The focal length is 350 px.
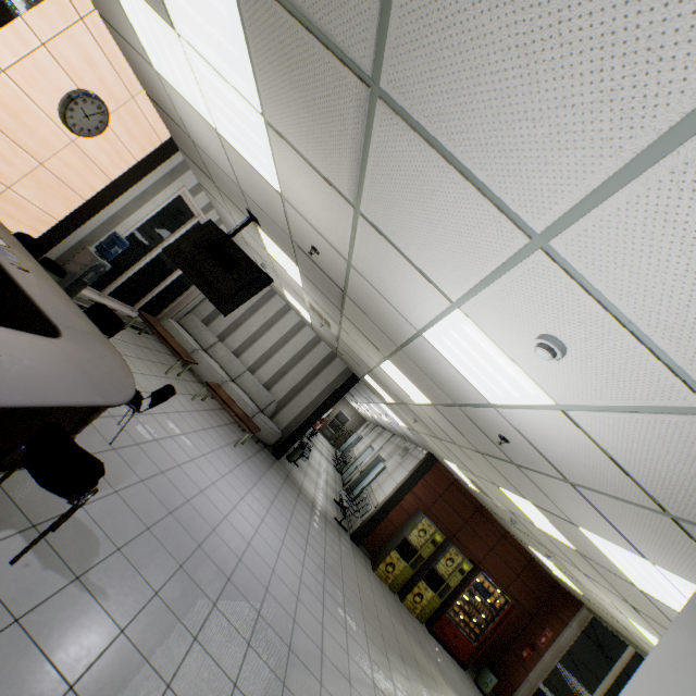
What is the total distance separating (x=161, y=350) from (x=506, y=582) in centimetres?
1128

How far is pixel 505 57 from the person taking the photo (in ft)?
3.50

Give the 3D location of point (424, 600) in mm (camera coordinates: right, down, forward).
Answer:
(1942, 6403, 8812)

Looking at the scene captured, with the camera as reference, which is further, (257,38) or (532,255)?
(257,38)

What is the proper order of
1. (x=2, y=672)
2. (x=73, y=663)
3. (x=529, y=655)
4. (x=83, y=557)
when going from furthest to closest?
(x=529, y=655) > (x=83, y=557) > (x=73, y=663) > (x=2, y=672)

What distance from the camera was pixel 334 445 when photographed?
27484mm

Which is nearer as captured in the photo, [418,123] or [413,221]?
[418,123]

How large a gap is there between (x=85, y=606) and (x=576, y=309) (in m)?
3.58

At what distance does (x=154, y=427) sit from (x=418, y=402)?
4285 millimetres

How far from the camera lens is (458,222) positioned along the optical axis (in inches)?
70.6

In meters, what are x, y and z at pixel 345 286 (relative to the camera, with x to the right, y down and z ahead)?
(-0.03, -0.76, 4.32)

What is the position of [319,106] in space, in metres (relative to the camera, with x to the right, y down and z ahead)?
(-0.16, -1.37, 1.98)

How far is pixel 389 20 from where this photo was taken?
4.15 ft

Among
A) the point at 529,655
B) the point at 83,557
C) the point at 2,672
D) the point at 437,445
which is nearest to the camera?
the point at 2,672

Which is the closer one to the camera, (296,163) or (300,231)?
(296,163)

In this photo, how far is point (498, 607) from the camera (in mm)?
8953

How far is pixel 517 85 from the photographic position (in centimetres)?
110

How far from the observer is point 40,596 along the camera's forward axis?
224cm

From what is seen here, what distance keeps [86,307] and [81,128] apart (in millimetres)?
3560

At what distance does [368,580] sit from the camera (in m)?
8.04

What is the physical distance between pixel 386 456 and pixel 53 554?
12324 mm

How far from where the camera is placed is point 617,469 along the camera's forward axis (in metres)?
2.42

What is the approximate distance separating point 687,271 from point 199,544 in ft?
15.5
